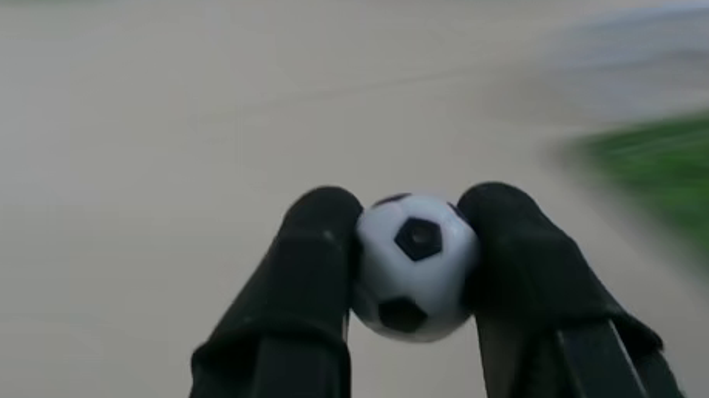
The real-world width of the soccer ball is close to 14 millimeters.
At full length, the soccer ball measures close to 20 millimeters.
